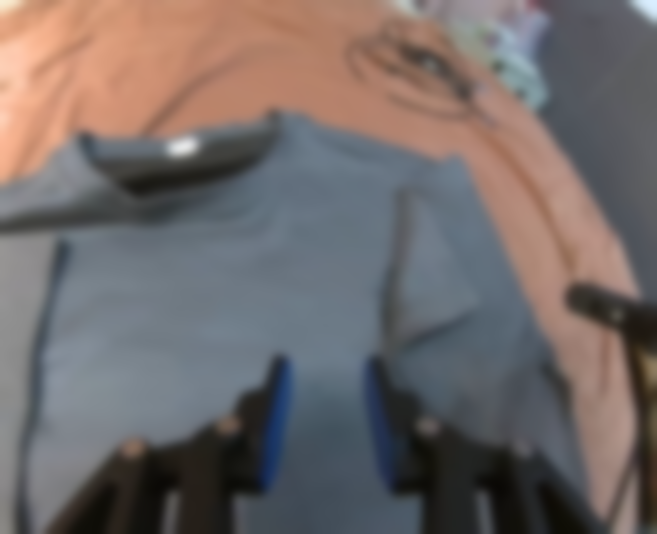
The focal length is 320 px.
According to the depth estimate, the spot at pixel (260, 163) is 9 inches from the camera.
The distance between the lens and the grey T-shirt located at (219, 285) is 7 inches.
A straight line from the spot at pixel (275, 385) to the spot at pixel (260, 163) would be 7 inches long.
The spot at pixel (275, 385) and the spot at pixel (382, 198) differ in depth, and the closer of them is the spot at pixel (275, 385).
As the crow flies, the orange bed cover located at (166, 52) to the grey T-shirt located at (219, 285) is 12 inches.
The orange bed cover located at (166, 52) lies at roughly 11 inches from the camera.
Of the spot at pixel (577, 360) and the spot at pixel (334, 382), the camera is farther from the spot at pixel (577, 360).
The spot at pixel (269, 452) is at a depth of 3 inches.
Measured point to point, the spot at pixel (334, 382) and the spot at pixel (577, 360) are 11 inches apart.
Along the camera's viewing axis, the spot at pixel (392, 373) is 7 inches out.
